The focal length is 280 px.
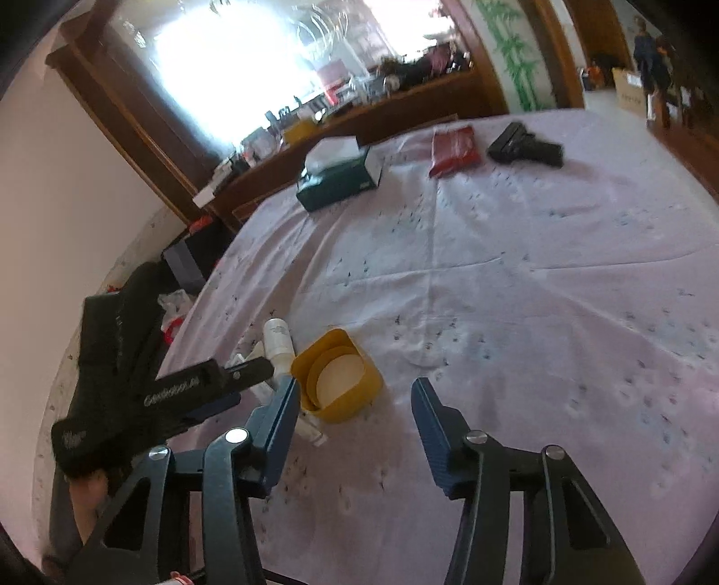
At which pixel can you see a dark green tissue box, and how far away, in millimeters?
(337, 176), 424 millimeters

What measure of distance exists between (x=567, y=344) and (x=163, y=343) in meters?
1.361

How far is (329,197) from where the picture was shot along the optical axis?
1.501ft

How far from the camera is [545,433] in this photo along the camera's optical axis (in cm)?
12.8

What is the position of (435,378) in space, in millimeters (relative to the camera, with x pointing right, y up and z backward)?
(61, -50, -195)

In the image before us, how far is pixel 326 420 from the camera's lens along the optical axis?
0.208 meters

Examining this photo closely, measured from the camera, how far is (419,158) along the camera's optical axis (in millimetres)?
422

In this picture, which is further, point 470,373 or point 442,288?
point 442,288

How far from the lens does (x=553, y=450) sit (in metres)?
0.063

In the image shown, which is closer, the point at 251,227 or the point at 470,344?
the point at 470,344

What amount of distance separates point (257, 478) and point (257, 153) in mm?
1048

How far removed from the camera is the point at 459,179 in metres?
0.329

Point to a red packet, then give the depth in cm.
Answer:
[453, 148], 36.4 cm

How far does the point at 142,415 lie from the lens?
0.361 feet

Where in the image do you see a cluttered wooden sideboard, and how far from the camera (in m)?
[360, 117], 0.612 m

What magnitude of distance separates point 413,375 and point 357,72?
0.923 meters

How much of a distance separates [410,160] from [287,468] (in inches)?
19.19

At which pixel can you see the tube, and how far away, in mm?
(278,337), 280 mm

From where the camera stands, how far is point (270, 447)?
0.075m

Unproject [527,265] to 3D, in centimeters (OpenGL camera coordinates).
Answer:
(15.2, 3.9, -20.5)

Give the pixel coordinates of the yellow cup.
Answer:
(337, 378)
